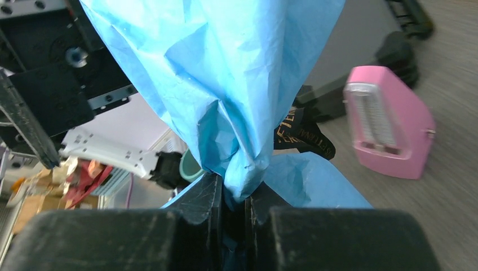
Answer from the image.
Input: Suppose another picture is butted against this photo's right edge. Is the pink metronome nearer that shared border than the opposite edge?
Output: Yes
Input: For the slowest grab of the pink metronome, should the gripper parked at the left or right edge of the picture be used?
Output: Left
